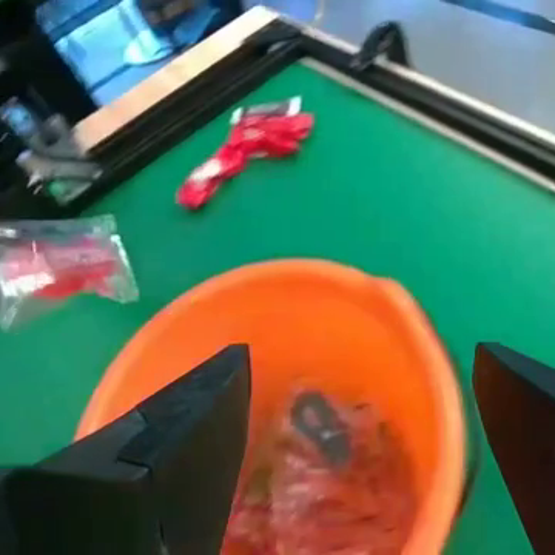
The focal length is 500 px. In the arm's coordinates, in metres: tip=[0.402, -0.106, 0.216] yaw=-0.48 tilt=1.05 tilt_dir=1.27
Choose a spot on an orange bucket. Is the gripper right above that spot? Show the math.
Orange bucket: pixel (330, 322)
Spot straight below the gripper: (425, 479)
Offset right in the image ≈ -0.041 m
Offset up in the image ≈ 0.088 m
Image right, in the arm's axes = (cos(yaw), sin(yaw)) = (cos(-0.48), sin(-0.48)) = (0.887, -0.462)
Image up, in the arm's axes = (-sin(yaw), cos(yaw)) = (0.462, 0.887)
Move = offset right * image right + offset up * image up = -0.041 * (0.887, -0.462) + 0.088 * (0.462, 0.887) = (0.004, 0.097) m
Goal = tip + move = (0.402, -0.106) + (0.004, 0.097) = (0.406, -0.009) m
Distance to move = sqrt(0.004^2 + 0.097^2) = 0.097 m
Lined up (within 0.02 m)? 0.097 >= 0.02, so no
